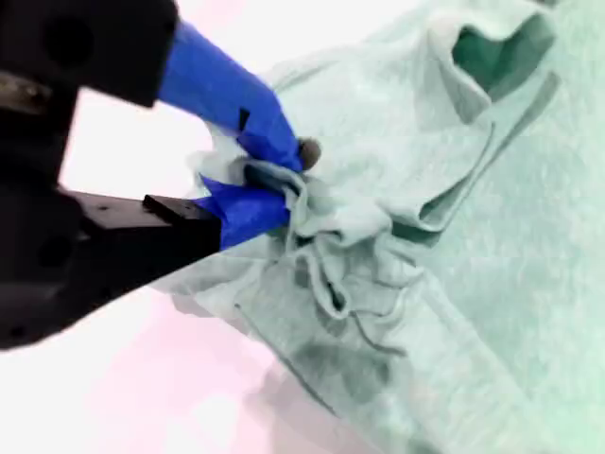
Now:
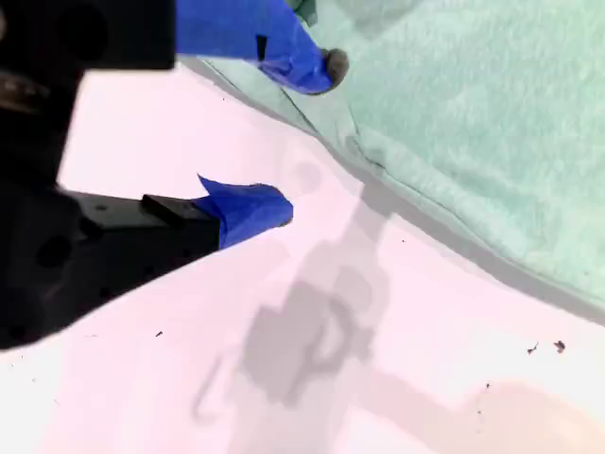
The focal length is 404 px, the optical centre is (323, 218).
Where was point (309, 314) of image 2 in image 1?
out of view
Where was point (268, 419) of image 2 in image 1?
out of view
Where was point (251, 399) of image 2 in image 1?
out of view
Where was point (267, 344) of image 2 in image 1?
out of view
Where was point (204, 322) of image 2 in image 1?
out of view
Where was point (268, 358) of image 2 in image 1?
out of view
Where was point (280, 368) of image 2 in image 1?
out of view
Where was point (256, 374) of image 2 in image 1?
out of view
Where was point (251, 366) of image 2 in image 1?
out of view
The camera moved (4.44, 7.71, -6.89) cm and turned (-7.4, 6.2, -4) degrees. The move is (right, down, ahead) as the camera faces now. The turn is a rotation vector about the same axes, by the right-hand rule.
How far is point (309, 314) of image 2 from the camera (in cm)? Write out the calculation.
In image 1: out of view, so can't triangulate
Depth by eye ≈ 16.2 cm
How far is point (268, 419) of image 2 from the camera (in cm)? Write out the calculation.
In image 1: out of view, so can't triangulate
Depth by eye ≈ 16.3 cm
